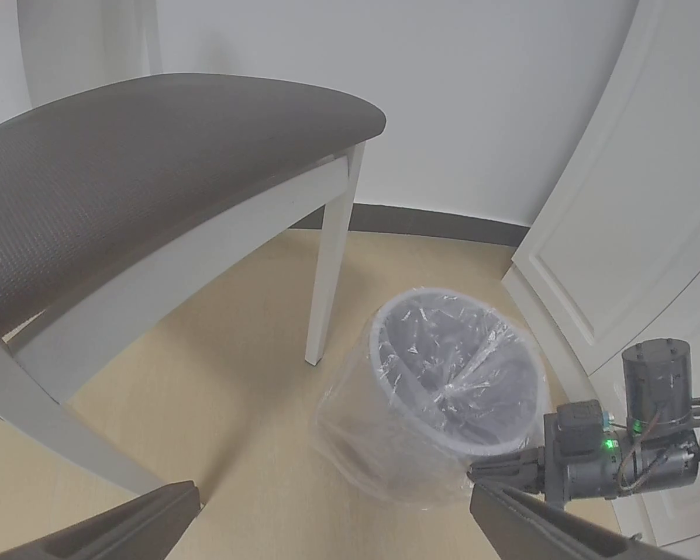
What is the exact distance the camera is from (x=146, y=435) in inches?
15.16

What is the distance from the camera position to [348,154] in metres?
0.306

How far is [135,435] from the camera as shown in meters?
0.380

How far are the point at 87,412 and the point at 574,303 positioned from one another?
40.61 inches

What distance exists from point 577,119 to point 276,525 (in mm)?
1243

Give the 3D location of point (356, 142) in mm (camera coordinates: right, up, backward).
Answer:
(6, 116, -249)

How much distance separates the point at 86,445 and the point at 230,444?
0.331 meters

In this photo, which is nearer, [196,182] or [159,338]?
[196,182]

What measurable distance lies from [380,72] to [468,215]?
52.0 cm

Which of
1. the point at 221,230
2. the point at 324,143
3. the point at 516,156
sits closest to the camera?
the point at 221,230

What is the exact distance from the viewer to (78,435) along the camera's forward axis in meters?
0.118

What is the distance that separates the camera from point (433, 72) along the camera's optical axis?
659mm

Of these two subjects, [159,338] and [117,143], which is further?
[159,338]

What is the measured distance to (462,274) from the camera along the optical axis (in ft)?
2.895

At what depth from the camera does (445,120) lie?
74.9 cm

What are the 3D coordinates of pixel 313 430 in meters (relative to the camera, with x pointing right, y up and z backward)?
(-0.059, -0.247, -0.456)

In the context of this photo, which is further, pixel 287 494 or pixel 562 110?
pixel 562 110

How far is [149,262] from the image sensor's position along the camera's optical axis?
0.139 meters

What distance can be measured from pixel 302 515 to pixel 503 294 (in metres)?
0.789

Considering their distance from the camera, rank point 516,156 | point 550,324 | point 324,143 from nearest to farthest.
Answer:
point 324,143 < point 550,324 < point 516,156

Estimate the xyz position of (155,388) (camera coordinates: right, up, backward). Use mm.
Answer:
(-347, -181, -449)

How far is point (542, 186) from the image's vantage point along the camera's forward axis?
928mm

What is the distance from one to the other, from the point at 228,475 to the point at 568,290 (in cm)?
80.5
